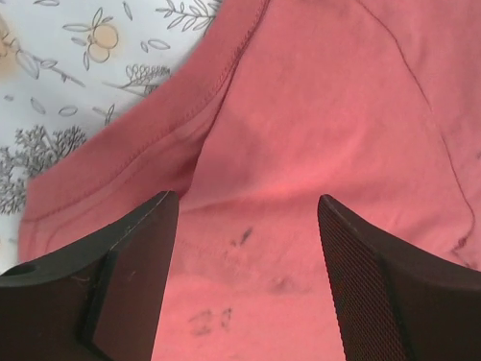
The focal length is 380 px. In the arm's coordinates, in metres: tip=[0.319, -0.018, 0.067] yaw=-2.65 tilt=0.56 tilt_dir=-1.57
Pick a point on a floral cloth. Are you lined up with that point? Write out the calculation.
Floral cloth: at (75, 17)
Spot straight below the gripper: (222, 162)
Gap right in the image ≈ -0.057 m
Gap up in the image ≈ 0.067 m
Image right, in the arm's axes = (cos(yaw), sin(yaw)) = (cos(-2.65), sin(-2.65)) = (-0.882, -0.472)
Image up, in the arm's axes = (-sin(yaw), cos(yaw)) = (0.472, -0.882)
Move = gap right × image right + gap up × image up = -0.057 × (-0.882, -0.472) + 0.067 × (0.472, -0.882) = (0.082, -0.032) m
Target = tip + move = (0.319, -0.018) + (0.082, -0.032) = (0.401, -0.050) m
Distance to move = √(0.082² + (-0.032)²) = 0.088 m
Lined up (within 0.02 m)? 0.088 ≥ 0.02, so no
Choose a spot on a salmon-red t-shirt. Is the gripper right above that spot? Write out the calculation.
Salmon-red t-shirt: at (375, 68)
Spot straight below the gripper: (222, 162)
Gap right in the image ≈ 0.081 m
Gap up in the image ≈ 0.042 m
Image right, in the arm's axes = (cos(yaw), sin(yaw)) = (cos(-2.65), sin(-2.65)) = (-0.882, -0.472)
Image up, in the arm's axes = (-sin(yaw), cos(yaw)) = (0.472, -0.882)
Move = gap right × image right + gap up × image up = 0.081 × (-0.882, -0.472) + 0.042 × (0.472, -0.882) = (-0.052, -0.075) m
Target = tip + move = (0.319, -0.018) + (-0.052, -0.075) = (0.267, -0.093) m
Distance to move = √((-0.052)² + (-0.075)²) = 0.091 m
Lined up (within 0.02 m)? 0.091 ≥ 0.02, so no
